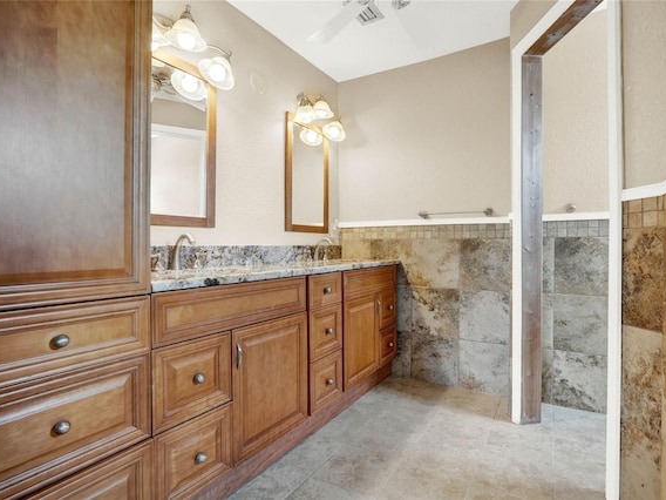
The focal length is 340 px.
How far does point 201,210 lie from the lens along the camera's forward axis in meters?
2.01

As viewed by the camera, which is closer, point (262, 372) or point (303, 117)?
point (262, 372)

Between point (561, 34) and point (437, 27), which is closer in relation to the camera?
point (561, 34)

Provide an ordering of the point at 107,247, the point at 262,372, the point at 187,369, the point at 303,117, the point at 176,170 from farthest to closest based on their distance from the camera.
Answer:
1. the point at 303,117
2. the point at 176,170
3. the point at 262,372
4. the point at 187,369
5. the point at 107,247

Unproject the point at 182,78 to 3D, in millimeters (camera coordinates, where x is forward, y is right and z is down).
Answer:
(1895, -817, -935)

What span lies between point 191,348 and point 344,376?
1.15 metres

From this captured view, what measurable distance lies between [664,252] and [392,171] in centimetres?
206

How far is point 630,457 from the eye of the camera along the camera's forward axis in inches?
49.3

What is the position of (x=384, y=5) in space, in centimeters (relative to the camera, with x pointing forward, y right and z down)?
(216, 32, -154)

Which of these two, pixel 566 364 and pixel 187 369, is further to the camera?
pixel 566 364

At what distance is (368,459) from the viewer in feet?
5.77

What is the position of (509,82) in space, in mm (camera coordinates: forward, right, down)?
(2460, 1279, -1209)

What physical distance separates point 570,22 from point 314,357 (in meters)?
2.20

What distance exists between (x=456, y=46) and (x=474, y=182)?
1.04m

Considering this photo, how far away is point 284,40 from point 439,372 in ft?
9.21

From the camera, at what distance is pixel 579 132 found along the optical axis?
7.28 ft

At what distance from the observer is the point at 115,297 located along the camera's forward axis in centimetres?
106

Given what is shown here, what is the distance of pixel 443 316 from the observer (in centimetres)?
270

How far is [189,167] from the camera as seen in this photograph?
195cm

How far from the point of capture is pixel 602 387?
86.7 inches

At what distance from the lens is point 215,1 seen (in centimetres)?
208

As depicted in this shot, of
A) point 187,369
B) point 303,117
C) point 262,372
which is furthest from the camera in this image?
point 303,117

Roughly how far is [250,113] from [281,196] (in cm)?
61
